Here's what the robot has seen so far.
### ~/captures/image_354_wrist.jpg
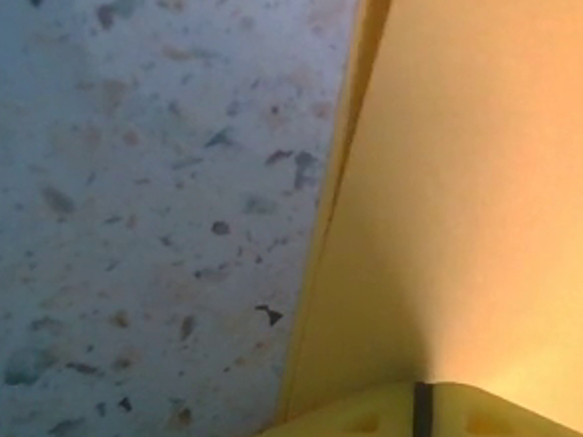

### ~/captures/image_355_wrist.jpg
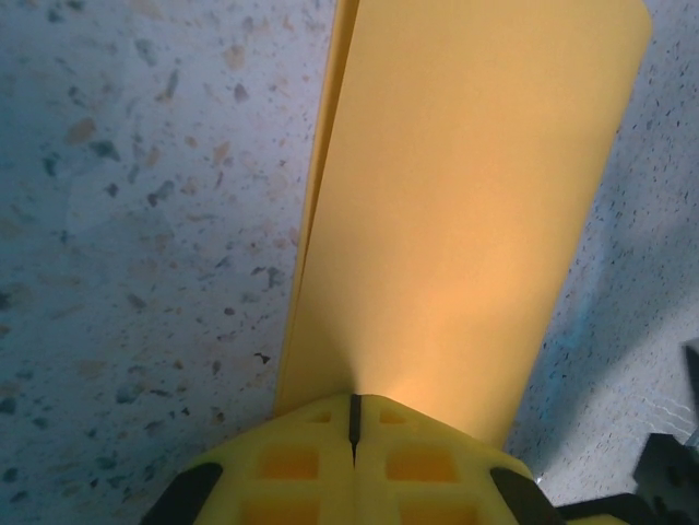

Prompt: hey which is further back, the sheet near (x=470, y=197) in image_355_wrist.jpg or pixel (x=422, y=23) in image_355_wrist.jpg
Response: the sheet near (x=470, y=197) in image_355_wrist.jpg

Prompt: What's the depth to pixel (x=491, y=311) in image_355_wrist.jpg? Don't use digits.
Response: five inches

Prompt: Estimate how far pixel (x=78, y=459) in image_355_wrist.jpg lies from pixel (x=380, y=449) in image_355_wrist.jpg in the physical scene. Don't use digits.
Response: two inches

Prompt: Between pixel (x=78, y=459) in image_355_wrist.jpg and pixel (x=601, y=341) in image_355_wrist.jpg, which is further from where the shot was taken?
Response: pixel (x=601, y=341) in image_355_wrist.jpg

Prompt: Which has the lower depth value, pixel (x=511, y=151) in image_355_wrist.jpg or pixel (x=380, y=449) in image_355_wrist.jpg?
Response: pixel (x=380, y=449) in image_355_wrist.jpg

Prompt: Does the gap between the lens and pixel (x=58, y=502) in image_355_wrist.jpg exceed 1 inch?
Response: yep

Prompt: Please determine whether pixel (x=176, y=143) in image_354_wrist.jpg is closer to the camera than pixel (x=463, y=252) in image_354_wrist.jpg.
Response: yep

